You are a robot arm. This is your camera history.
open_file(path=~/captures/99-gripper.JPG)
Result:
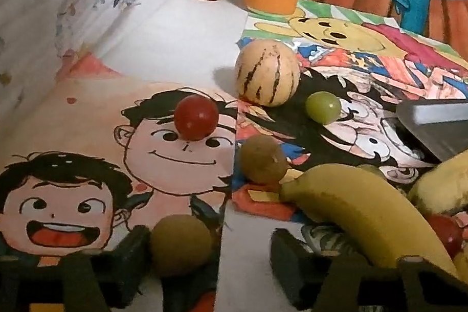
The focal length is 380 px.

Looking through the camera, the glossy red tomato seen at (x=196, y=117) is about 23.7 cm away.
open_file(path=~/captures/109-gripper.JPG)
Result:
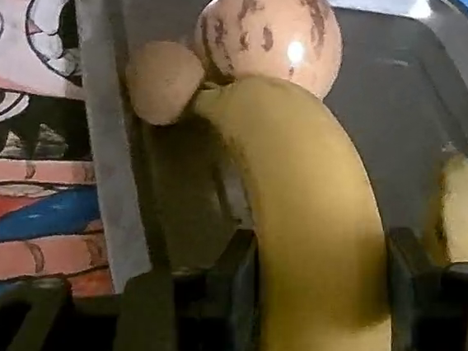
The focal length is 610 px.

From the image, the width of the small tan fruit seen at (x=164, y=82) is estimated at 2.4 cm.
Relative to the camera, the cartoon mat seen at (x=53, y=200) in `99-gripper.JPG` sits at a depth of 18.4 cm.
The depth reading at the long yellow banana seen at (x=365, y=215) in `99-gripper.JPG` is 16.3 cm.
